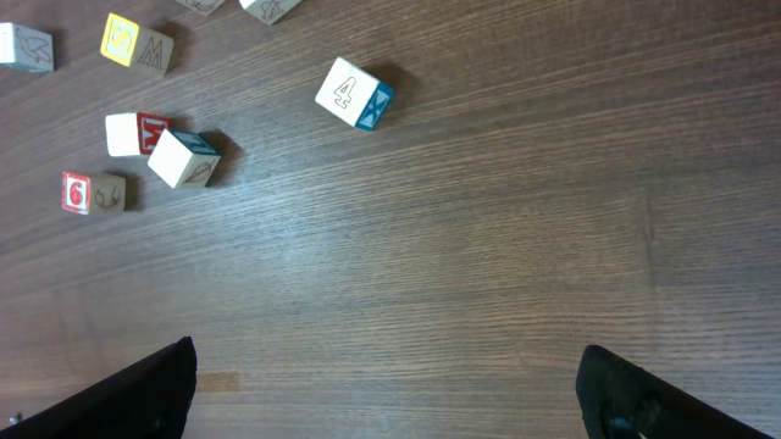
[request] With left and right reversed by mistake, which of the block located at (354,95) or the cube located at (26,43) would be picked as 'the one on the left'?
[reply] The block.
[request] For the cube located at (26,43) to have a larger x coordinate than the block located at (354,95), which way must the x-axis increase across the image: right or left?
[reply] Left.
